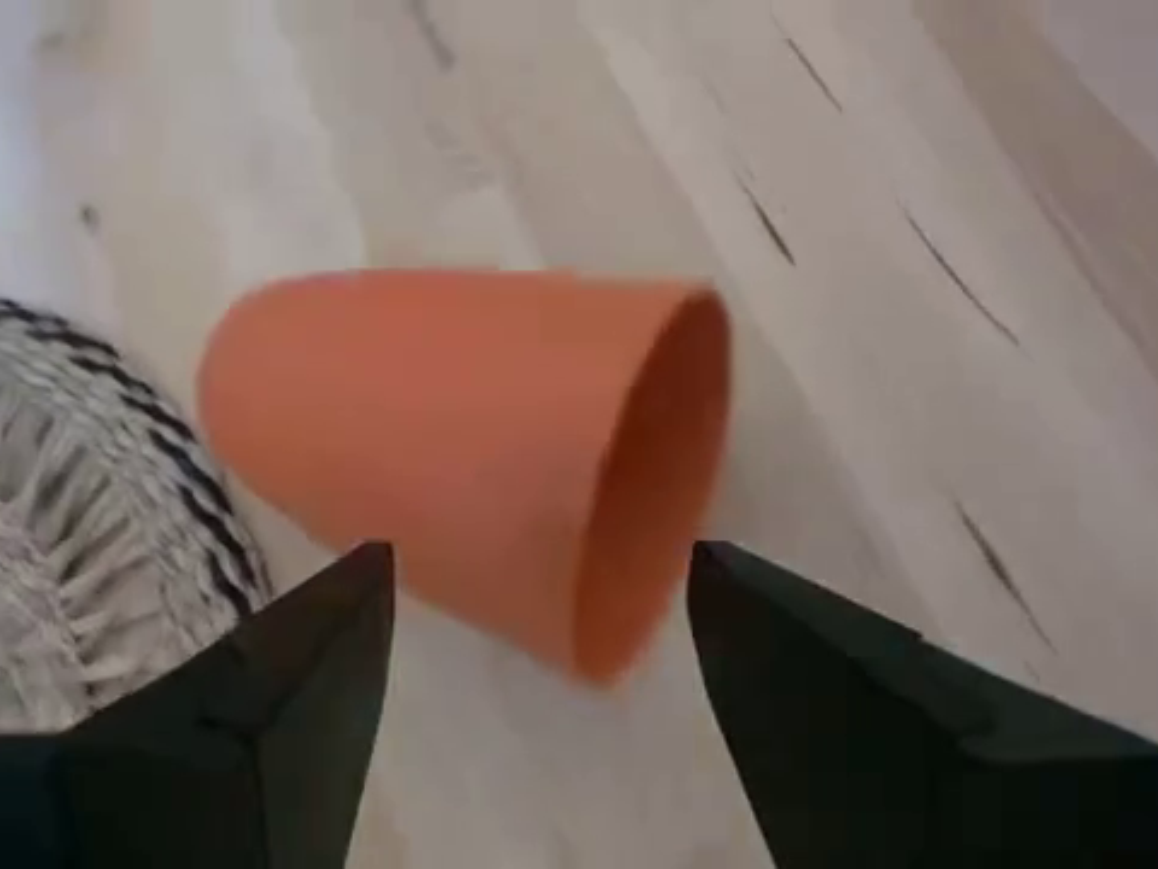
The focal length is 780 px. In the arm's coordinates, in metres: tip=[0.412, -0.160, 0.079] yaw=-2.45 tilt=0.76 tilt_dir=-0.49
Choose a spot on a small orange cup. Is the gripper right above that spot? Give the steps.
Small orange cup: pixel (474, 459)
Where the gripper would land: (567, 587)
Offset right in the picture ≈ -0.014 m
Offset up in the picture ≈ 0.021 m
Picture right, in the arm's axes = (cos(yaw), sin(yaw)) = (cos(-2.45), sin(-2.45)) = (-0.770, -0.638)
Picture up, in the arm's axes = (-sin(yaw), cos(yaw)) = (0.638, -0.770)
Move = offset right × picture right + offset up × picture up = -0.014 × (-0.770, -0.638) + 0.021 × (0.638, -0.770) = (0.024, -0.007) m
New position = tip + move = (0.412, -0.160) + (0.024, -0.007) = (0.436, -0.167) m
Length of the move = √(0.024² + (-0.007)²) = 0.025 m
Lined up (within 0.02 m)? 0.025 ≥ 0.02, so no
